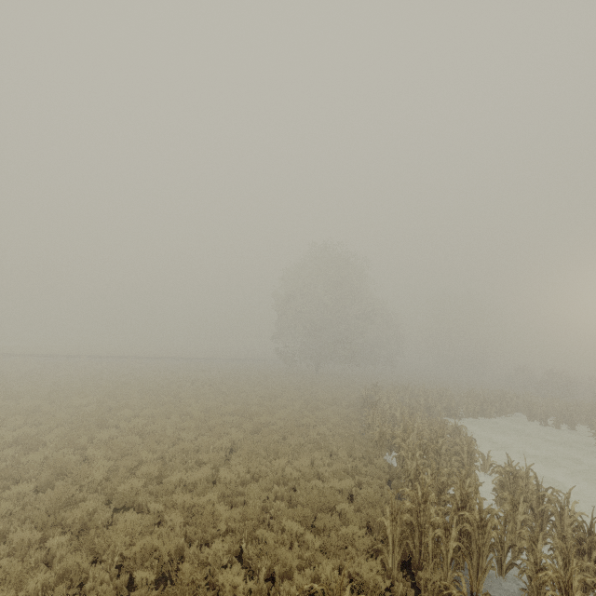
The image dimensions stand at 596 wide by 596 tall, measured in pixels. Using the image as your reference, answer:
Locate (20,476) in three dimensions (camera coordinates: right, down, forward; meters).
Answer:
(-8.40, 5.39, 9.01)

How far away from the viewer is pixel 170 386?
2286 cm

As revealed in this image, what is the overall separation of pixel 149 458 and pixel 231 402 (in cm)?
1020

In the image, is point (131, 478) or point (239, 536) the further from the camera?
point (131, 478)

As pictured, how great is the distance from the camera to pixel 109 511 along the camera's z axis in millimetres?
7723

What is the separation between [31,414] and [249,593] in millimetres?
14281

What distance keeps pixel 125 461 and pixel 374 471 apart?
335 inches

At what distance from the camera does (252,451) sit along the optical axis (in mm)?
11836

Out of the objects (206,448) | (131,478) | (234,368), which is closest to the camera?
(131,478)

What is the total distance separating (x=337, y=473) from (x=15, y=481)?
9.71m

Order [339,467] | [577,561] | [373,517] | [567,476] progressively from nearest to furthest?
[577,561] < [373,517] < [339,467] < [567,476]

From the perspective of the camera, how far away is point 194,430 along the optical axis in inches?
540

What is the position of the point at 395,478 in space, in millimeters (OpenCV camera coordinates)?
(3554, 6581, 10883)

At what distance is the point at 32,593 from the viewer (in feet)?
16.5

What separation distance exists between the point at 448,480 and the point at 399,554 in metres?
3.21

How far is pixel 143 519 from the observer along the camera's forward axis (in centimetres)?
735

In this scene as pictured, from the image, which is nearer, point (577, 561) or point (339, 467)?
point (577, 561)

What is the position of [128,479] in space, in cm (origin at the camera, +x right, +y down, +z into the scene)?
(-516, 549, 904)

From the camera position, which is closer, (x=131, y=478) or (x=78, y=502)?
(x=78, y=502)

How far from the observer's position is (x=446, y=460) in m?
11.0
